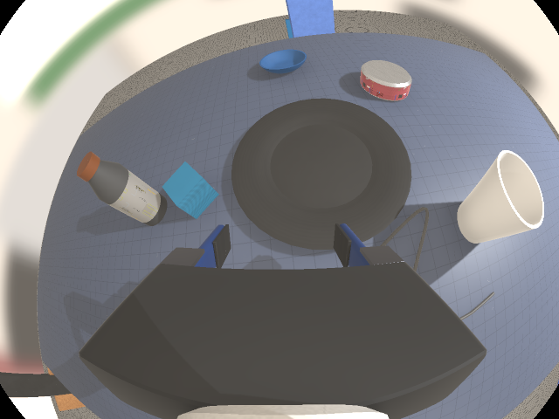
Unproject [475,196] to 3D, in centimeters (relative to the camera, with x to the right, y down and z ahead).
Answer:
(19.3, -1.2, 13.6)

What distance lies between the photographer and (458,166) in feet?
0.644

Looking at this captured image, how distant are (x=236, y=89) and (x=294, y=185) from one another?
24.5 centimetres

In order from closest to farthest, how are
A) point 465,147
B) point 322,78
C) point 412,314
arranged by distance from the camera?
point 412,314 → point 465,147 → point 322,78

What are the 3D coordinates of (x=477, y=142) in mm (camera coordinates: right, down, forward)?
(309, -105, 202)

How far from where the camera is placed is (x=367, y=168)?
0.216 metres

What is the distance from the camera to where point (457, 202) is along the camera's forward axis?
18.1 centimetres

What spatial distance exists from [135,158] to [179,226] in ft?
0.686

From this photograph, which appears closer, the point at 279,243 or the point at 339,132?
the point at 279,243

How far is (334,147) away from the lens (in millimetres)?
235

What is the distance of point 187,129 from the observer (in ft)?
1.026

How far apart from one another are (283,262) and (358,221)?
0.276 ft

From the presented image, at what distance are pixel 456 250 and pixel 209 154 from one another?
0.340 m

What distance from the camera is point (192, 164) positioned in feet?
0.903

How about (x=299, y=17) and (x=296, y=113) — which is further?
(x=299, y=17)

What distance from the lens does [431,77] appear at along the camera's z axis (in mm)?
270

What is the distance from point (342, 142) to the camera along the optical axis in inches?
9.28
